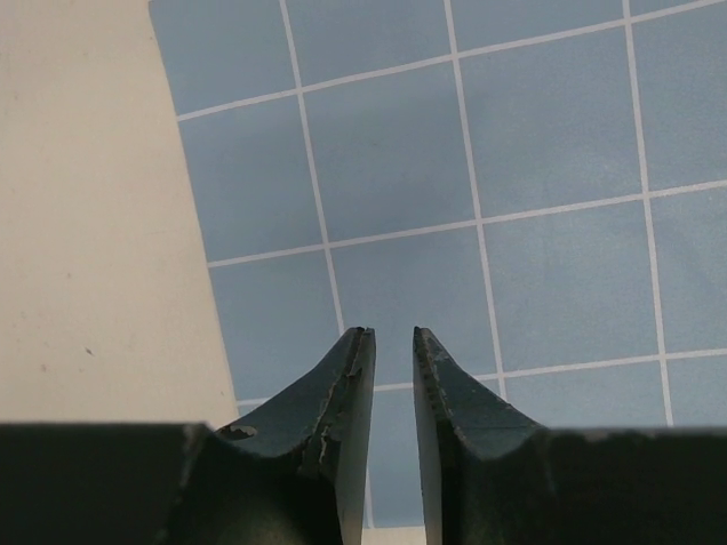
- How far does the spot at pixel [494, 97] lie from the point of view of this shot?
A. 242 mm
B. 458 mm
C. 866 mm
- A
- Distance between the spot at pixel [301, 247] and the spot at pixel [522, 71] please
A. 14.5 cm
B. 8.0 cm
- A
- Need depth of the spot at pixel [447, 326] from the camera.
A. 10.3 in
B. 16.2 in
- A
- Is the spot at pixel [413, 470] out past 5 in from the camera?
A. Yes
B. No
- A
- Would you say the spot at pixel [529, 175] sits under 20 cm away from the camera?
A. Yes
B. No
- B
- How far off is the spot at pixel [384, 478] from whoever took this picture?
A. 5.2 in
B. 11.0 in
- B
